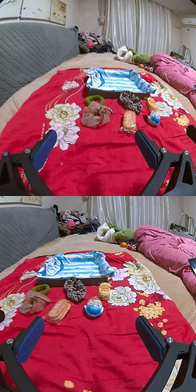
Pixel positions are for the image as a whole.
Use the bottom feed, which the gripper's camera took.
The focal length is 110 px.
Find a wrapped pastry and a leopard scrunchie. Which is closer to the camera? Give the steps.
Wrapped pastry: at (59, 310), depth ≈ 28.3 cm
Leopard scrunchie: at (75, 290), depth ≈ 37.8 cm
Comparison: 28.3 < 37.8
Answer: wrapped pastry
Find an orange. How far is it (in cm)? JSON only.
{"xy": [124, 244], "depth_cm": 99.1}
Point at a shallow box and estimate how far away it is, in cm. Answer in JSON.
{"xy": [91, 282], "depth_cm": 43.9}
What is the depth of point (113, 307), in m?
0.33
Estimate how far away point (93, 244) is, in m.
1.10
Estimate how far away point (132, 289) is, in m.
0.39
